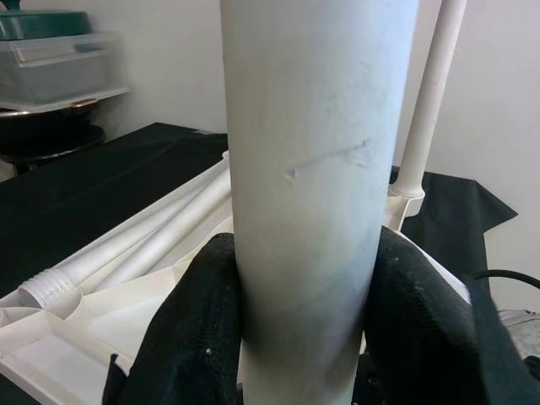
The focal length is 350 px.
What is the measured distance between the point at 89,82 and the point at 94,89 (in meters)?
0.020

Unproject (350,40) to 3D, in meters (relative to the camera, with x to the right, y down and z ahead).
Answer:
(0.012, -0.025, 0.053)

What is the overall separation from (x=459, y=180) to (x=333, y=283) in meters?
0.682

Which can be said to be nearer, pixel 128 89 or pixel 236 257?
pixel 236 257

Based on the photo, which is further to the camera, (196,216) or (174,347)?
(196,216)

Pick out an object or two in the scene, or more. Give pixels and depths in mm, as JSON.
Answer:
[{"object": "gripped leg", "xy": [312, 169], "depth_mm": 58}]

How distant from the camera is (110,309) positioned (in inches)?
13.56

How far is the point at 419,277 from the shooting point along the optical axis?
65 millimetres

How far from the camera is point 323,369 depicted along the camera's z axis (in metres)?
0.078

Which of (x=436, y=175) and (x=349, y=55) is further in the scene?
(x=436, y=175)

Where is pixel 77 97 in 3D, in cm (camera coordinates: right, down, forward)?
(-45.7, -24.6, 79.7)

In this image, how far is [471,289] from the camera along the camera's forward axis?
62 millimetres

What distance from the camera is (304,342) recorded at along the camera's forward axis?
73 millimetres

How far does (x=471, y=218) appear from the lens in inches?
21.92

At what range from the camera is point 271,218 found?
0.207 ft

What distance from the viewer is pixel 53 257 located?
1.516ft

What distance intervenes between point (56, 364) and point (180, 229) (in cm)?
18.8
